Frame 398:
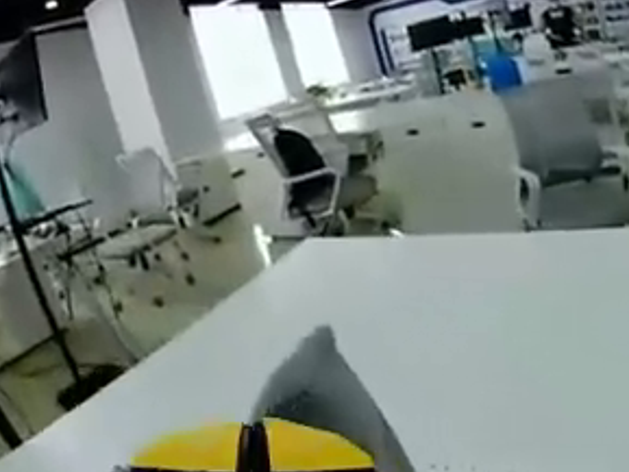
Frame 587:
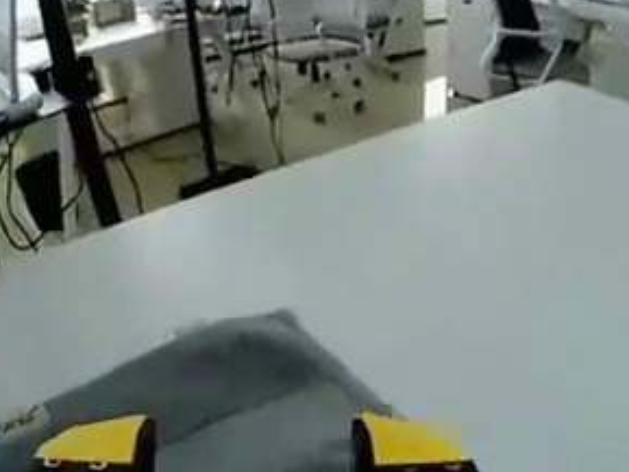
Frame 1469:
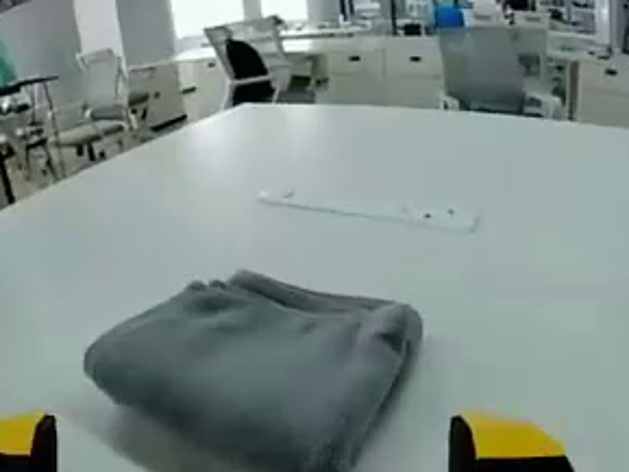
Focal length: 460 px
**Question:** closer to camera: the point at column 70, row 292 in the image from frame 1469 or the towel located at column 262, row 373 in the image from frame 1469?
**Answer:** towel located at column 262, row 373 in the image from frame 1469

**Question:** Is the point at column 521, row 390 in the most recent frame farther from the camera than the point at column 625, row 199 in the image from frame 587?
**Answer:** No

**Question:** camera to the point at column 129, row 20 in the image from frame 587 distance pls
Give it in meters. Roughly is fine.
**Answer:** 2.4

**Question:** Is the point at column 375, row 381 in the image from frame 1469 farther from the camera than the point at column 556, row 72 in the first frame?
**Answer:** No

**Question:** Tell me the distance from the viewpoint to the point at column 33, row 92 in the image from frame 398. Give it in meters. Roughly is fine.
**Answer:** 1.4

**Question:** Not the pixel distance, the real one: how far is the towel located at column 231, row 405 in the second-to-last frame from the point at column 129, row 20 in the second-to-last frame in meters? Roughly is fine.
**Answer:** 2.8

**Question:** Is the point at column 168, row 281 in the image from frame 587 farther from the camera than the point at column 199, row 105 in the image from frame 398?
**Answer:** No

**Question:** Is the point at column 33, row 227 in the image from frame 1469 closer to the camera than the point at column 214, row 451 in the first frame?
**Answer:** No

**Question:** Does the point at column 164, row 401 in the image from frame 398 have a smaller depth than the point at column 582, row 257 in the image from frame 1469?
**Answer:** No

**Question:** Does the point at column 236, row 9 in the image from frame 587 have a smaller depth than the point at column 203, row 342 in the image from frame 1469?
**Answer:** No

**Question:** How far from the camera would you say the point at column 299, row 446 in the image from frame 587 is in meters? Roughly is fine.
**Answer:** 0.2

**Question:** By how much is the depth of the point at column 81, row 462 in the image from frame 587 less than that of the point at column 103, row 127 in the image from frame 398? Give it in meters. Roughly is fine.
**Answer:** 4.6

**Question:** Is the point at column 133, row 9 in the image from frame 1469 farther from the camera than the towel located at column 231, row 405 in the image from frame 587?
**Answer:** Yes

